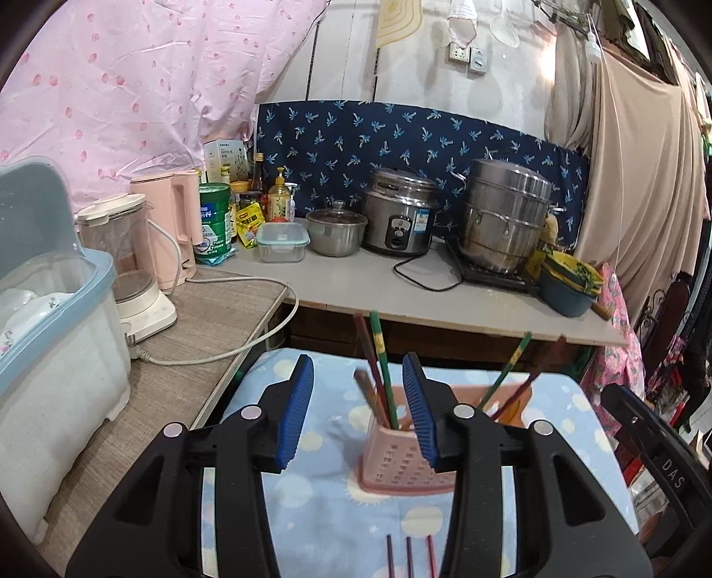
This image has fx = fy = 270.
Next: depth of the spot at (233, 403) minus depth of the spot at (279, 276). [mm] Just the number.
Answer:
-298
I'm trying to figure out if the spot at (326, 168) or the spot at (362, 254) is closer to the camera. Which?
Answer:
spot at (362, 254)
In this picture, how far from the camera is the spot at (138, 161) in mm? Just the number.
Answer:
441
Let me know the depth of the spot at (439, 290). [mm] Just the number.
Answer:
694
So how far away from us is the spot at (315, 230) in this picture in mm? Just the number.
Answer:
786
